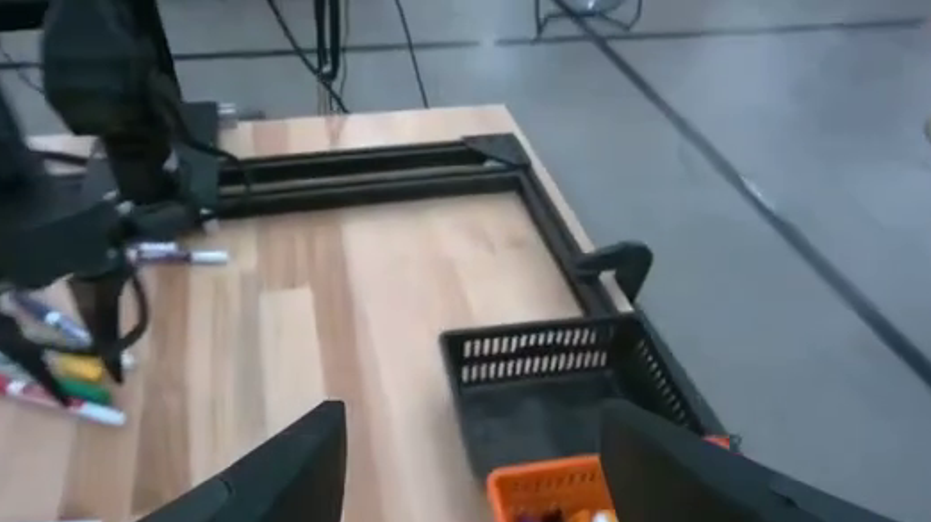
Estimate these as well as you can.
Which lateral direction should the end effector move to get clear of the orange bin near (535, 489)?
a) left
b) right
a
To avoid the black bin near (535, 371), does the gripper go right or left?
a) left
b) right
a
